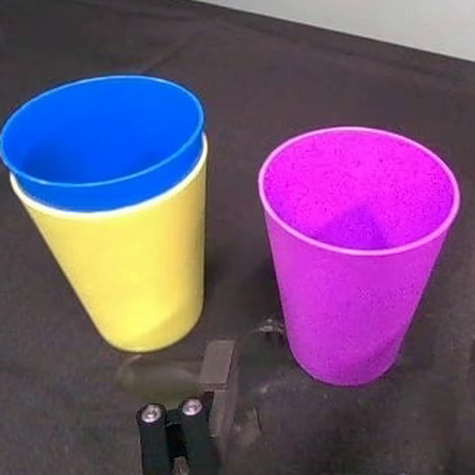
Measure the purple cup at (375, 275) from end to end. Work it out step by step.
True span ≈ 8.9 cm
Edges: (346, 127), (393, 362)
Span in the image = √((393 - 346)² + (362 - 127)²) = 240 px
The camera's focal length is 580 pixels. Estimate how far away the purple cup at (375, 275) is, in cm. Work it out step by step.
Distance from the camera = focal length · true span / span in the image = 580 · 8.9 / 240 = 21.5 cm
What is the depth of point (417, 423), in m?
0.207
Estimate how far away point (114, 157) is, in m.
0.224
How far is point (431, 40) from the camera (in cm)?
70.6
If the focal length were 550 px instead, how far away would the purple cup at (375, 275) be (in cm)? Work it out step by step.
Distance from the camera = focal length · true span / span in the image = 550 · 8.9 / 240 = 20.4 cm
